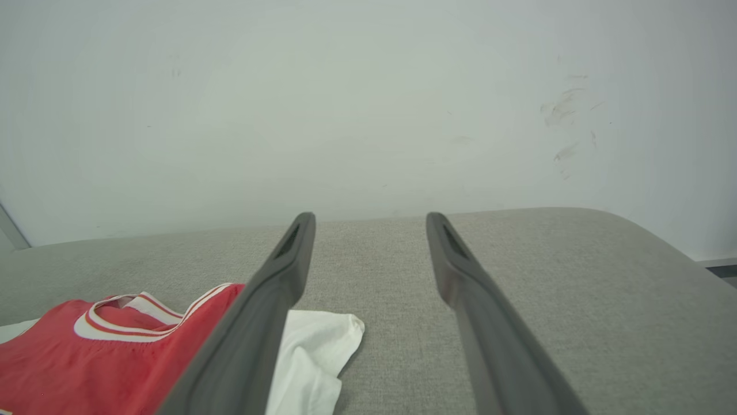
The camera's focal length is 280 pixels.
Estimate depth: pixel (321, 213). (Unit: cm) Around 64.0 centimeters.
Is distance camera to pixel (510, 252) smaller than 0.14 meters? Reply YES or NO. NO.
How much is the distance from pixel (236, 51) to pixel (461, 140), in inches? Around 18.0 inches.
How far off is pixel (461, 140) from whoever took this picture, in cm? Around 55.4 centimeters.
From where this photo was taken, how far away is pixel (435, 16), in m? Around 0.471 meters.
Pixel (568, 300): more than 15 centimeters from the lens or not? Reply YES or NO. YES.
